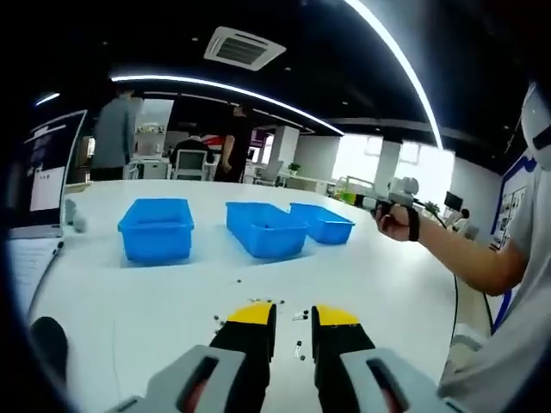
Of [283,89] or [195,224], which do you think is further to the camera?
[283,89]

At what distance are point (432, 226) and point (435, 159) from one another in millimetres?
4752

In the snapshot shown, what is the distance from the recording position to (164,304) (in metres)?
0.15

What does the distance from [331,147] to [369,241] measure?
491.4cm

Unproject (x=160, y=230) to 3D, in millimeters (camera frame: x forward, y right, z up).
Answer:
(207, -178, -9)

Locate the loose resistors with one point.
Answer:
(312,314)

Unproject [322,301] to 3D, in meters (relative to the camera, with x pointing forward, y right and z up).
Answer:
(0.224, 0.045, -0.104)

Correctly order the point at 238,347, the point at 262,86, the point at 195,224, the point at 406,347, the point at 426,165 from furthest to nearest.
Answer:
the point at 426,165, the point at 262,86, the point at 195,224, the point at 406,347, the point at 238,347

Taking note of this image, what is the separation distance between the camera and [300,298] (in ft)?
0.73

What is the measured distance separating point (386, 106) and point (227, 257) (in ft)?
12.77

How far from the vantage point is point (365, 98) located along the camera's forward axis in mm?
2625

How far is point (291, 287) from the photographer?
24.3cm

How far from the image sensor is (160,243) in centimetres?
21.2

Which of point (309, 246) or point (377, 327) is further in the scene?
point (309, 246)

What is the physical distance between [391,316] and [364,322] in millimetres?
52

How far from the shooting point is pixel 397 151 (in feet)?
13.07

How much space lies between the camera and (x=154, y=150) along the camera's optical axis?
265.6 centimetres

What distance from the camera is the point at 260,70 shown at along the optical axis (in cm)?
225.5
